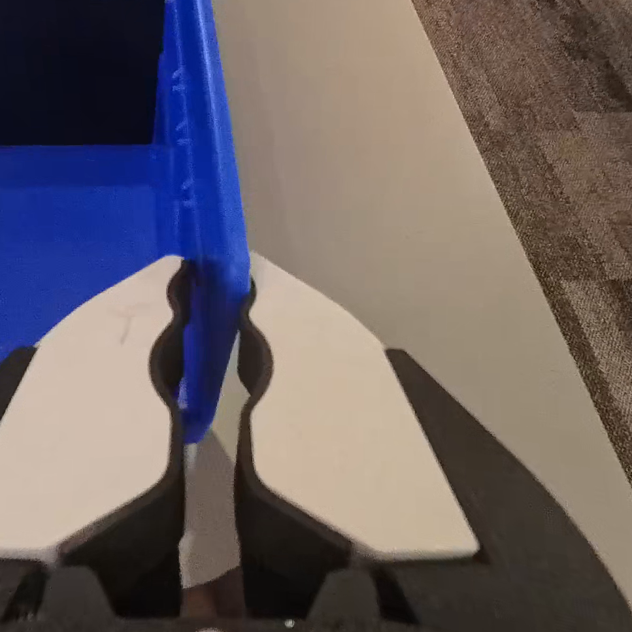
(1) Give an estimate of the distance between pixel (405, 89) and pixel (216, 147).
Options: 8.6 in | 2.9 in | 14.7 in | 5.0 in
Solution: 8.6 in
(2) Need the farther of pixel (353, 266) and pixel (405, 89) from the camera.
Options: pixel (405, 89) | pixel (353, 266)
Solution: pixel (405, 89)
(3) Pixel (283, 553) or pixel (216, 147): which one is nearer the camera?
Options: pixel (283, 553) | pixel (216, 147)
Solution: pixel (283, 553)
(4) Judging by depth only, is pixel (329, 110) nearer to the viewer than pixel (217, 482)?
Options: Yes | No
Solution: No
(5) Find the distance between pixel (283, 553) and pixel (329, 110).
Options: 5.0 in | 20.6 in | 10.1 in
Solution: 10.1 in
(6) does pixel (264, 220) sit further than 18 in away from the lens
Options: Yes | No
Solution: No
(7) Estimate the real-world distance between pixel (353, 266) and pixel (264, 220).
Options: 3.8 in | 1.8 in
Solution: 1.8 in
